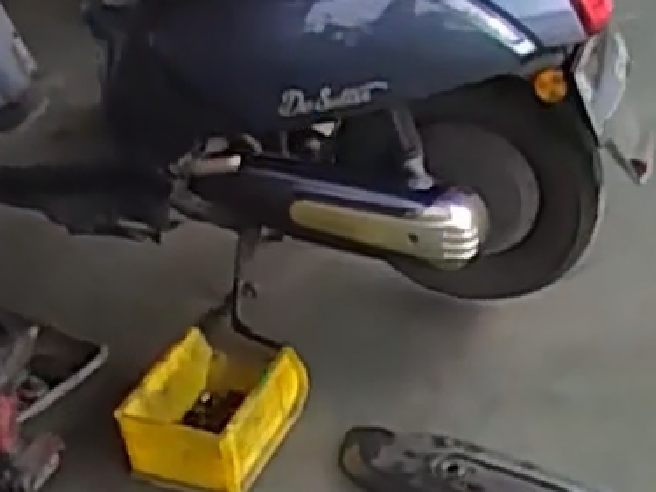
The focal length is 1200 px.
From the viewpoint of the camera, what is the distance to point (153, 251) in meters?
2.44

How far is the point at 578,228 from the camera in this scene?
200.5 cm

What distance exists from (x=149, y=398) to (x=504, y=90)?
2.557ft

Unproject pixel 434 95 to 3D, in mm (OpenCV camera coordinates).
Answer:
(170, -240, 1916)

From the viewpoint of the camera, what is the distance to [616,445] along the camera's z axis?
1.93m

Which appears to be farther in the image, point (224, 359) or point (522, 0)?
point (224, 359)

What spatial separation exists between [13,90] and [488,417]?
110.8 cm

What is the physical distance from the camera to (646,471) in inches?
72.33

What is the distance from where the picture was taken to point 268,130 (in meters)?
2.00

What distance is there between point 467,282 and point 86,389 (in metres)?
0.70

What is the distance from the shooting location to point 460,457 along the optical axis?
183.8 cm

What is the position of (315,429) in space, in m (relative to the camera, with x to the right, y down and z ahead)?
(-0.021, 0.317, 2.073)

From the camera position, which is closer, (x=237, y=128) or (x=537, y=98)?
(x=537, y=98)

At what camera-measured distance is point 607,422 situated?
1.96 metres

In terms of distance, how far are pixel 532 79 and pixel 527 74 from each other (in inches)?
0.89

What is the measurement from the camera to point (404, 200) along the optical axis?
76.85 inches

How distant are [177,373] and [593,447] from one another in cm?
70.3

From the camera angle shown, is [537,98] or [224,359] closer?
[537,98]

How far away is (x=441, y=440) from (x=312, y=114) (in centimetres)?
55.4

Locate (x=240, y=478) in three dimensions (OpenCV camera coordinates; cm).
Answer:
(-13.6, 36.7, 190.6)

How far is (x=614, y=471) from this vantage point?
6.143 feet
